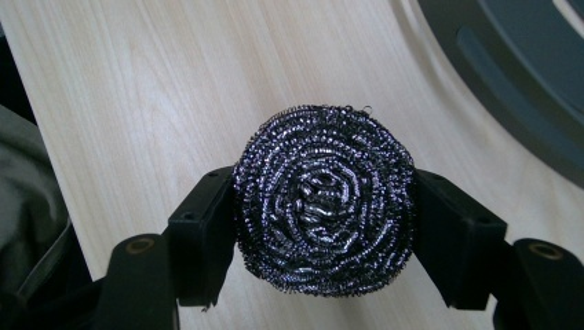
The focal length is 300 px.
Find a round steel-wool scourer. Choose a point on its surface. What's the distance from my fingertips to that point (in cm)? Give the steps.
Where the fingertips would meet: pixel (315, 182), depth ≈ 11.2 cm
Round steel-wool scourer: pixel (322, 171), depth ≈ 7.1 cm
Ahead = object depth - fingertip depth = 7.1 - 11.2 = -4.1 cm
Right of the fingertips ≈ -0.1 cm
Down from the fingertips ≈ -0.5 cm
Total distance = √(ahead² + right² + down²) = √((-4.1)² + (-0.1)² + (-0.5)²) = 4.1 cm
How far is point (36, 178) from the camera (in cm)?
26.4
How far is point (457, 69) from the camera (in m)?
0.167
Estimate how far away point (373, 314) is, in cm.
16.4
